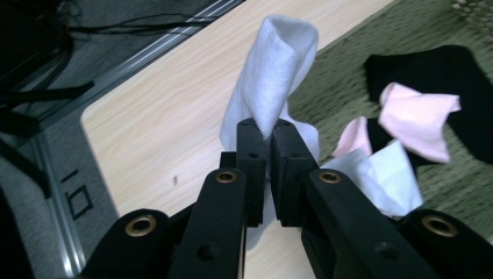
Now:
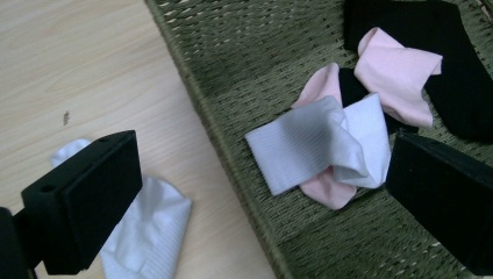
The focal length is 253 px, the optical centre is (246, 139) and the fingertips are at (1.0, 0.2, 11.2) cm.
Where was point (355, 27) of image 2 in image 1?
[376, 82]
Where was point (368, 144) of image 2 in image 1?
[396, 181]
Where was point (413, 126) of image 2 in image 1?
[433, 162]
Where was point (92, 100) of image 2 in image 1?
[190, 165]
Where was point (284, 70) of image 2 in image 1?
[323, 125]
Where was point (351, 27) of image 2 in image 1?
[373, 83]
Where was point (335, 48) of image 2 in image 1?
[362, 101]
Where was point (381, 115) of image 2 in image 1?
[404, 156]
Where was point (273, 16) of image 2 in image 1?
[310, 85]
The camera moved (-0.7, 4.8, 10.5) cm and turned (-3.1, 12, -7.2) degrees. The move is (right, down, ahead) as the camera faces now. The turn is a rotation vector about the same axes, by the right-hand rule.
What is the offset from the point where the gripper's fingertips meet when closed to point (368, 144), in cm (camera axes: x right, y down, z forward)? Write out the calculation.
Match in image 1: (396, 181)
Lens distortion: small
With the camera's turn undone = (396, 181) rotated by (3.1, -12, 7.2) degrees = (326, 177)
Shift in x = 326 - 368 = -42 px
Pixels from centre = 326 - 246 = 80 px
Depth = (focal length · move right - pixels from centre · move ahead) / shift = (253 · (-0.7) - 80 · 10.5) / (-42) = (-177.1 - 840) / (-42) = -1017.1 / (-42) = 24.2 cm
Right of the camera = (x - centre x) · depth / focal length = (368 - 246) · 24.2 / 253 = 11.7 cm
Down from the camera = (y - centre y) · depth / focal length = (144 - 139) · 24.2 / 253 = 0.5 cm
From the fingertips = (right, down, depth) - fingertips = (11.7, 0.5, 24.2) - (1.0, 0.2, 11.2) = (10.7, 0.3, 13.0) cm
Between the fingers? no
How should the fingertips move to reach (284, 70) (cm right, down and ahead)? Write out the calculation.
Match in image 1: (323, 125)
Lens distortion: small
With the camera's turn undone = (323, 125) rotated by (3.1, -12, 7.2) degrees = (270, 118)
Shift in y = 118 - 70 = 48 px
Pixels from centre = 118 - 139 = -21 px
Depth = (focal length · move down - pixels from centre · move ahead) / shift = (253 · 4.8 - (-21) · 10.5) / 48 = (1214.4 - (-220.5)) / 48 = 1434.9 / 48 = 29.9 cm
Right of the camera = (x - centre x) · depth / focal length = (284 - 246) · 29.9 / 253 = 4.5 cm
Down from the camera = (y - centre y) · depth / focal length = (70 - 139) · 29.9 / 253 = -8.2 cm
From the fingertips = (right, down, depth) - fingertips = (4.5, -8.2, 29.9) - (1.0, 0.2, 11.2) = (3.5, -8.4, 18.7) cm
Between the fingers? no
